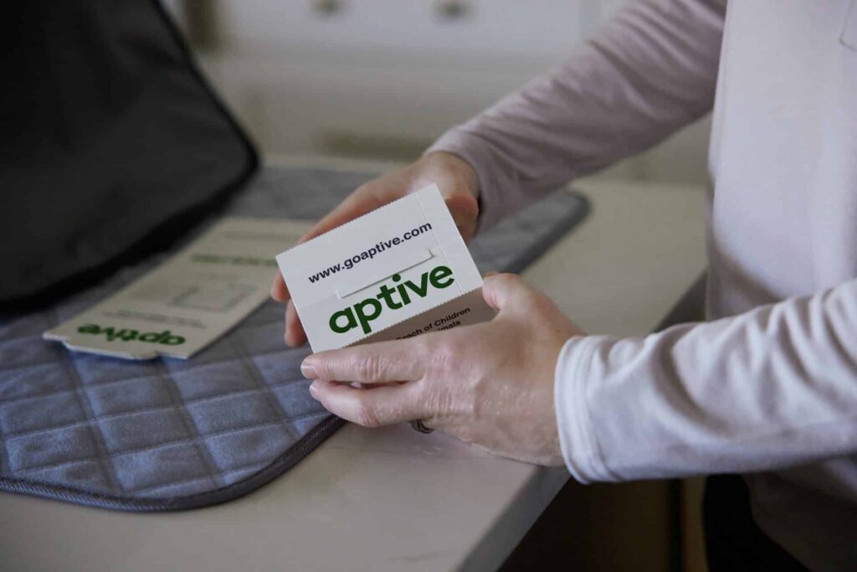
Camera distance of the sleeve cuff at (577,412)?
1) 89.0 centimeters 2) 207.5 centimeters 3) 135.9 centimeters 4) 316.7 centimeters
1
